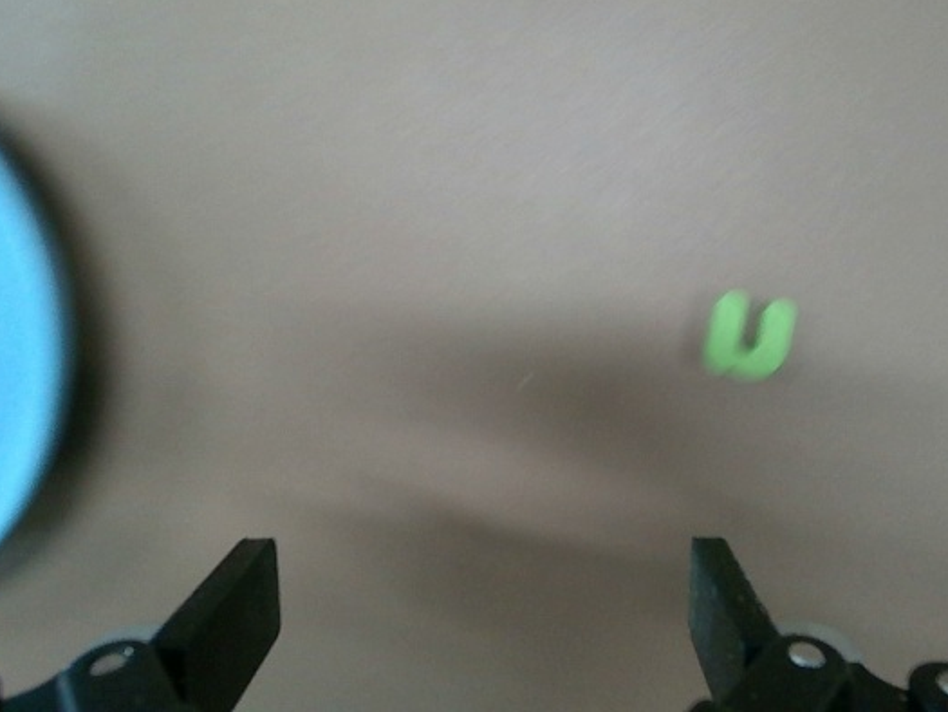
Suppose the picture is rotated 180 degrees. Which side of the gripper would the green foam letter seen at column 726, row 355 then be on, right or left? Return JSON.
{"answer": "left"}
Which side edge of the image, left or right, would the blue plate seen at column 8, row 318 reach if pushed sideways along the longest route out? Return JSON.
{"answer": "right"}
